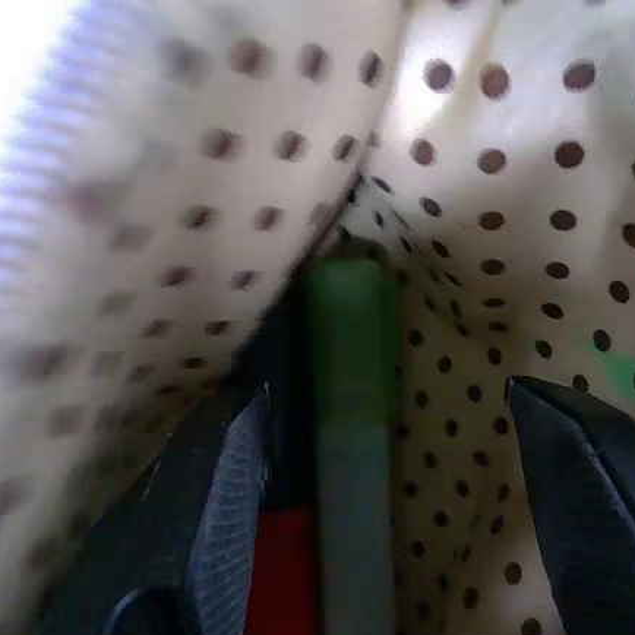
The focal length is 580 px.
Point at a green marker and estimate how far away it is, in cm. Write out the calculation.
Pixel: (351, 439)
Opposite edges: (318, 481), (390, 481)
Apparent span = 390 − 318 = 72 px
Real span ≈ 1.5 cm
Depth = focal length × real span ÷ apparent span = 580 × 1.5 ÷ 72 = 12.1 cm
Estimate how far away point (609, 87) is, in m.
0.077
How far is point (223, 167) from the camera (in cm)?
7.0
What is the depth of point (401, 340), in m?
0.130
